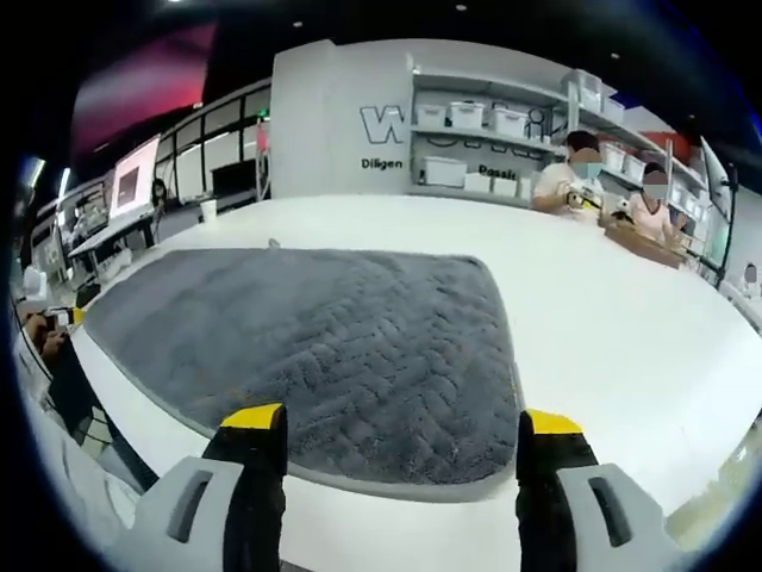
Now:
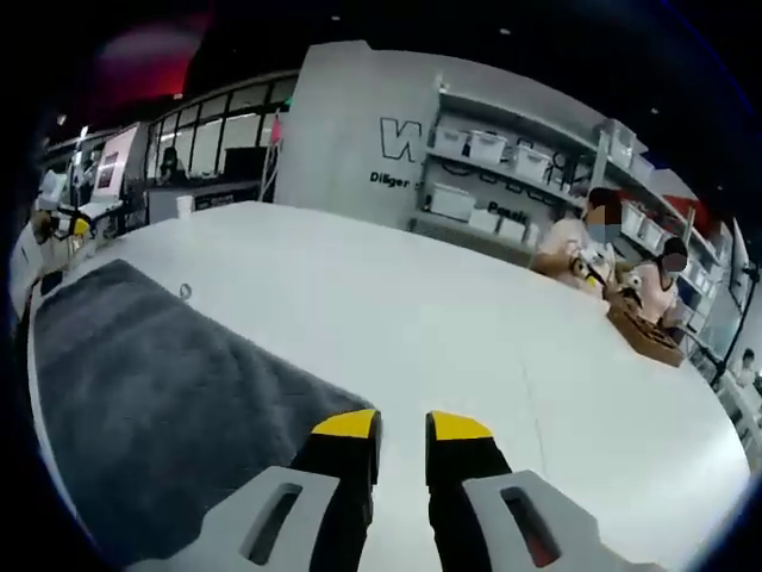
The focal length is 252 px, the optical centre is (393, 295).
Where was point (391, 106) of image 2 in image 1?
[367, 95]
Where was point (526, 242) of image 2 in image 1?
[520, 195]
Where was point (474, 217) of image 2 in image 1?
[468, 181]
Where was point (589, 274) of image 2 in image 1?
[583, 200]
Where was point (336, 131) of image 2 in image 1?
[320, 129]
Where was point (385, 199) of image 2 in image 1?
[380, 181]
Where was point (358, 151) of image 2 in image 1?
[346, 143]
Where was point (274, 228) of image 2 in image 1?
[312, 207]
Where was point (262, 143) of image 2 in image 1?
[247, 157]
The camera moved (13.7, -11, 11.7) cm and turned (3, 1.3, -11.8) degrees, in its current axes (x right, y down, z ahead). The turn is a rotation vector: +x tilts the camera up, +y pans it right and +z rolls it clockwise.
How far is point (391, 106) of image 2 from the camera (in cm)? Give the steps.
Match in image 1: (367, 95)
Lens distortion: too large to triangulate
Depth ≈ 215.0 cm
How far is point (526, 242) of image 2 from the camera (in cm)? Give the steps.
Match in image 1: (520, 195)
Lens distortion: too large to triangulate
Depth ≈ 209.8 cm
